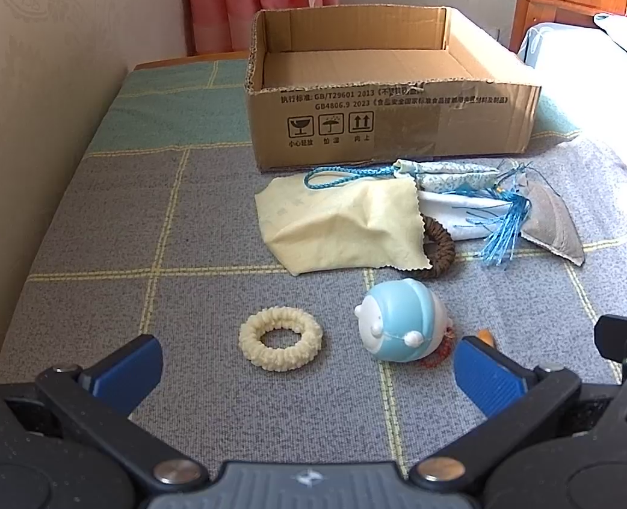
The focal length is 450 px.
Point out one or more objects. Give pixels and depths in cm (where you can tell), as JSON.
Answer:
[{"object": "cardboard box", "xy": [392, 82]}, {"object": "yellow cloth", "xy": [344, 223], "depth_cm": 28.9}, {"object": "cream ring", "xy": [280, 339]}, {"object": "blue round toy", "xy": [398, 319], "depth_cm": 22.3}]

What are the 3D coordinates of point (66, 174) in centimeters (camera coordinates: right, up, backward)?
(-24.9, 7.9, -39.9)

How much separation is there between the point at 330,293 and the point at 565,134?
1.071ft

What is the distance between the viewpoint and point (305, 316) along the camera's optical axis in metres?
0.259

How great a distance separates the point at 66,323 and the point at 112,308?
3.6 centimetres

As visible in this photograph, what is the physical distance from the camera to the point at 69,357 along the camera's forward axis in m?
0.252

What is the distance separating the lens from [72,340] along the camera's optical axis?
0.261 meters

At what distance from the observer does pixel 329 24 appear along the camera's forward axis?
50.3 centimetres

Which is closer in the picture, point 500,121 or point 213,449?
point 213,449

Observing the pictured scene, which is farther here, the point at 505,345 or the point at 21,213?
the point at 21,213

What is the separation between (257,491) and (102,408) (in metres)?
0.037

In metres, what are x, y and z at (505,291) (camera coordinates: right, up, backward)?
(0.128, -0.026, -0.281)

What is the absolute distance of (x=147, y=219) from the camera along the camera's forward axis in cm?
33.8

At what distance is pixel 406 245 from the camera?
0.279 meters

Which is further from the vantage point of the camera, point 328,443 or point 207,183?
point 207,183

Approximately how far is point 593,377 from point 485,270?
10.6cm

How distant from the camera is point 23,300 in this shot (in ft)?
0.926

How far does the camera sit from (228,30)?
33.68 inches
